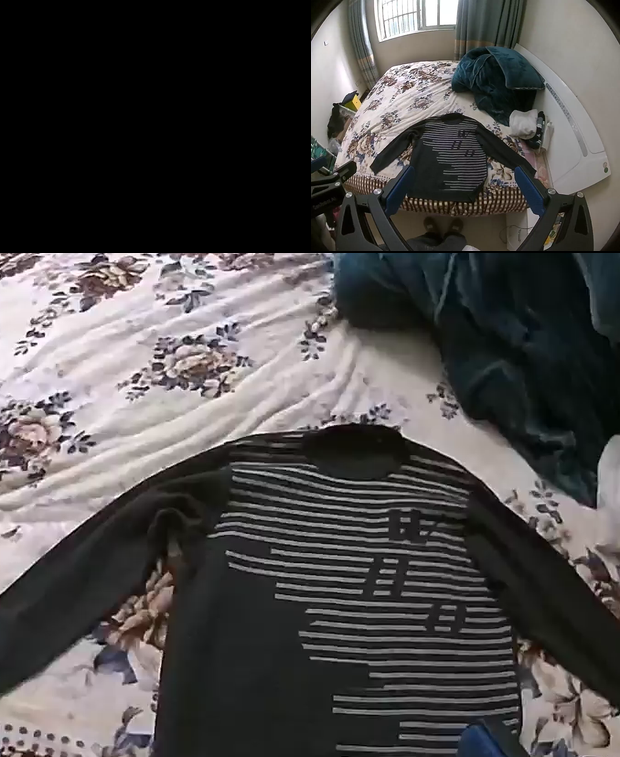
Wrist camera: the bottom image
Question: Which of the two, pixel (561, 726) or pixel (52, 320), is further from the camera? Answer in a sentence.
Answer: The more distant is pixel (52, 320).

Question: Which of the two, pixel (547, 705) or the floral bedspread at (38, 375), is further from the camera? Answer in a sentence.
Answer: The more distant is the floral bedspread at (38, 375).

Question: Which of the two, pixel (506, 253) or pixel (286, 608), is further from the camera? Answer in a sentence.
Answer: The more distant is pixel (506, 253).

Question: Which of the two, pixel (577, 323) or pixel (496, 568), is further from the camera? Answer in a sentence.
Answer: The more distant is pixel (577, 323).

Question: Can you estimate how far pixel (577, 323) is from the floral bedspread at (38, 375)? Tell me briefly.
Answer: roughly 972 millimetres

